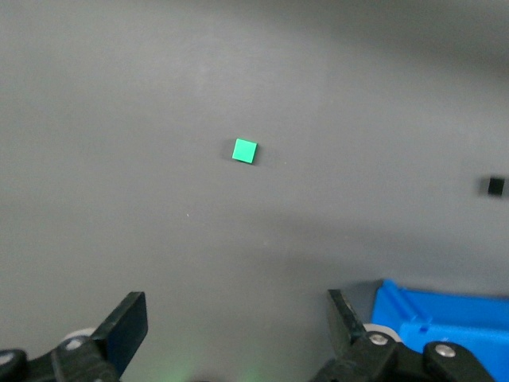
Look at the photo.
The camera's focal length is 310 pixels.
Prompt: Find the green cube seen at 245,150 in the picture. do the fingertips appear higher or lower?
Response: Lower.

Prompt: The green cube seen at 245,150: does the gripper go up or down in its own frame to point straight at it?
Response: Up.

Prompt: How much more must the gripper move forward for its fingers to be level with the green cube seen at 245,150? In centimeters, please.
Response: About 38.2 cm.

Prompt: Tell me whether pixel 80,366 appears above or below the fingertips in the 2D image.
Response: Below.

